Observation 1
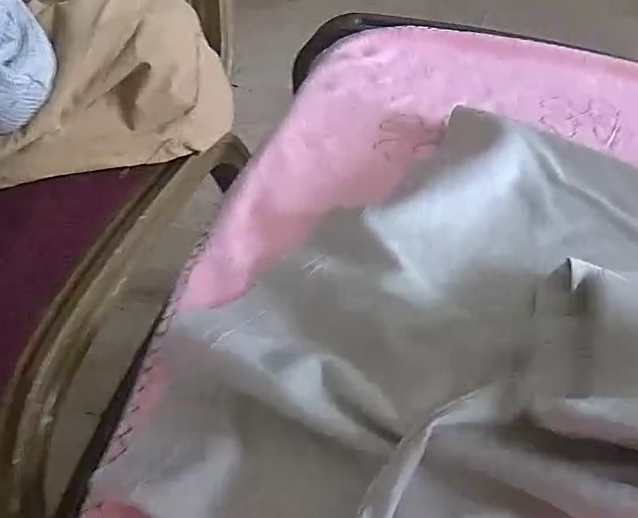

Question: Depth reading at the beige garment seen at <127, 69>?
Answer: 30.7cm

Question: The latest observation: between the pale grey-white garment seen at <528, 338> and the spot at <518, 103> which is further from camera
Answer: The spot at <518, 103>

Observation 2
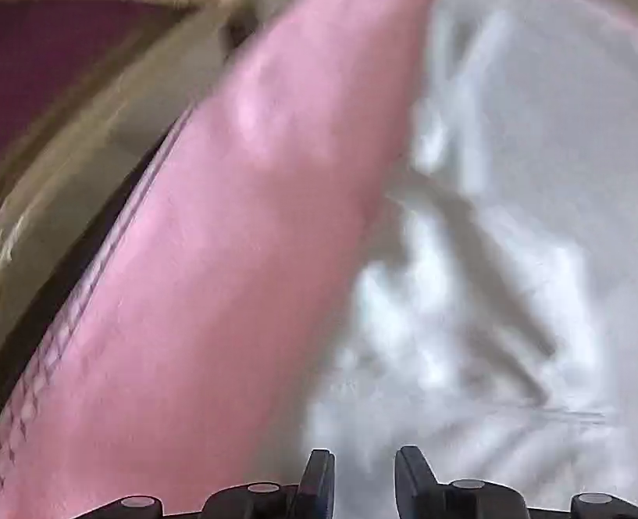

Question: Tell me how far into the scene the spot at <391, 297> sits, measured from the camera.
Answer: 20.9cm

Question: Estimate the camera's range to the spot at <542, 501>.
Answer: 17.2cm

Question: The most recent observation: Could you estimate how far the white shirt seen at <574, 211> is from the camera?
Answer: 25.9cm

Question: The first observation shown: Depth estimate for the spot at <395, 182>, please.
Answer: 35.9cm

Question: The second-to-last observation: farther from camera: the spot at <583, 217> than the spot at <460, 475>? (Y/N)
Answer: Y

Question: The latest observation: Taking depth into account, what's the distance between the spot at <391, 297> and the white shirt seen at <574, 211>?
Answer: 11.5cm

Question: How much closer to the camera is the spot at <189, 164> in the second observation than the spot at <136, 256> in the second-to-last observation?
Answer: 7.1cm

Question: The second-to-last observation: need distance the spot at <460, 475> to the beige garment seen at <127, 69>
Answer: 24.5cm

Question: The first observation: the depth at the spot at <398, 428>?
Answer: 22.5cm

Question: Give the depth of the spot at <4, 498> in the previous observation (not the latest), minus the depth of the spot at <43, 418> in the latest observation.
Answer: 6.2cm

